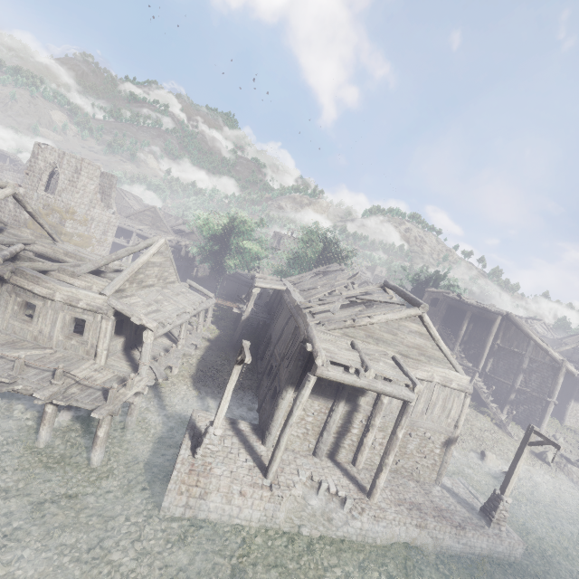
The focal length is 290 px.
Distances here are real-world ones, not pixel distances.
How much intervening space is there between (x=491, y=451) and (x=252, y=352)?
19.0 meters

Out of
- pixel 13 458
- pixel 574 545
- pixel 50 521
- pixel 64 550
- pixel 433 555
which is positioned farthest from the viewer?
pixel 574 545

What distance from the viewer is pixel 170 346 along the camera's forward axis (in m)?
17.8

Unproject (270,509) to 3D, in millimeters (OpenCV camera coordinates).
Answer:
(-697, 8275, 10875)

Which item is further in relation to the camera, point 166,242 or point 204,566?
point 166,242

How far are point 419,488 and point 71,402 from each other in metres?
16.2

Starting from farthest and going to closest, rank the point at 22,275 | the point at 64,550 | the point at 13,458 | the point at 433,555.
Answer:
the point at 22,275
the point at 433,555
the point at 13,458
the point at 64,550

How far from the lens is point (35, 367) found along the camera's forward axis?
461 inches

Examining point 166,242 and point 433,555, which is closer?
point 433,555

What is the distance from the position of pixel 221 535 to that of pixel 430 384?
11165 millimetres

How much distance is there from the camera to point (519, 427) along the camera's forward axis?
2473 centimetres

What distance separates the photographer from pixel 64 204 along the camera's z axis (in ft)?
88.3

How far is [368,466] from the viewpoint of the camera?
14680 mm

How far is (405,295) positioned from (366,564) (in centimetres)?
1119

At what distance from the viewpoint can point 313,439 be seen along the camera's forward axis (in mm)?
13969

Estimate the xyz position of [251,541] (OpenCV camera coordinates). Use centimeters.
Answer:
(-132, 884, 1016)

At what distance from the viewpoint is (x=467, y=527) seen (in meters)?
12.7

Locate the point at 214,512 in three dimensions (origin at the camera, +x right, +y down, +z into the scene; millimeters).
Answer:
(-2715, 8112, 10531)

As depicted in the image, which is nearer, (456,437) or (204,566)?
(204,566)

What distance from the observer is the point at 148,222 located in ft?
137

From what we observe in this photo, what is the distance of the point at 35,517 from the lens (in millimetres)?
8867

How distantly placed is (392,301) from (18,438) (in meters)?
16.8

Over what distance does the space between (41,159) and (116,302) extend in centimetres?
2459
